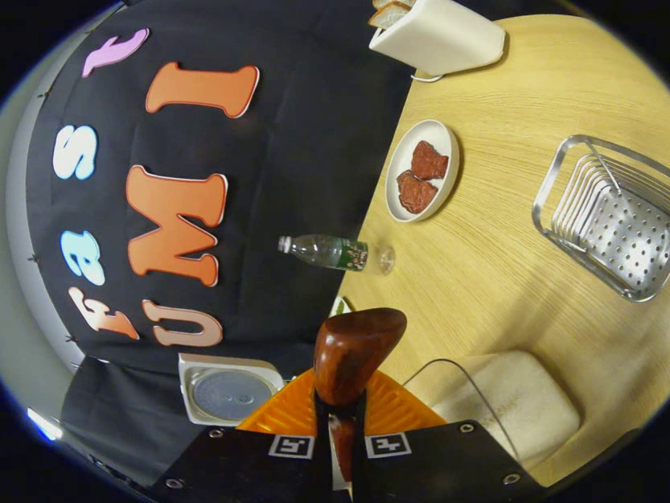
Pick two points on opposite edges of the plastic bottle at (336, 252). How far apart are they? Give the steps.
Actual span ≈ 21.3 cm
Opposite edges: (278, 243), (393, 262)
Apparent span = √((393 - 278)² + (262 - 243)²) = 117 px
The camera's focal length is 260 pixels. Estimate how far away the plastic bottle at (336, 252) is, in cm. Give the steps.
Depth = focal length · actual span / apparent span = 260 · 21.3 / 117 = 47.3 cm
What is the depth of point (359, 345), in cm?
8.2
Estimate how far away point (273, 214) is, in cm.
62.6
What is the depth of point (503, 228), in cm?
25.8
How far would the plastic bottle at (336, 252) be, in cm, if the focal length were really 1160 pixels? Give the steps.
Depth = focal length · actual span / apparent span = 1160 · 21.3 / 117 = 211.2 cm
